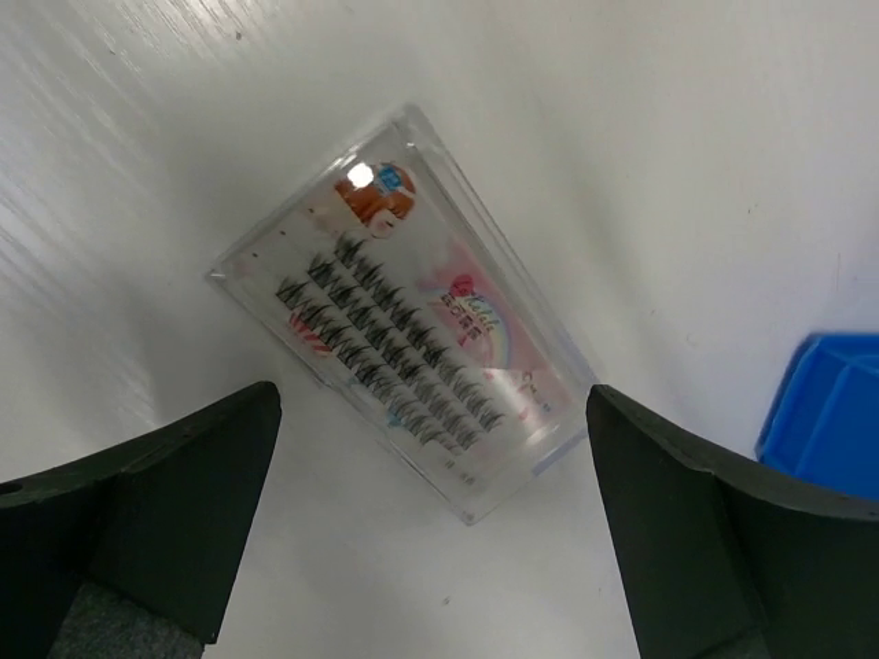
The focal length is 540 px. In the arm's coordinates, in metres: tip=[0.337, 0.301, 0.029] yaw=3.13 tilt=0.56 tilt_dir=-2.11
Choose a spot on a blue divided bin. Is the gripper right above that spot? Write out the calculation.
Blue divided bin: pixel (819, 438)
Where the gripper would land: (419, 373)
Error right in the image ~ 0.156 m
Error up in the image ~ -0.046 m
Image right, in the arm's axes = (cos(yaw), sin(yaw)) = (cos(3.13), sin(3.13)) = (-1.000, 0.012)
Image up, in the arm's axes = (-sin(yaw), cos(yaw)) = (-0.012, -1.000)
Move = error right * image right + error up * image up = 0.156 * (-1.000, 0.012) + (-0.046) * (-0.012, -1.000) = (-0.155, 0.048) m
Goal = tip + move = (0.337, 0.301) + (-0.155, 0.048) = (0.182, 0.349) m
Distance to move = sqrt((-0.155)**2 + 0.048**2) = 0.162 m
Lined up (within 0.02 m)? 0.162 >= 0.02, so no
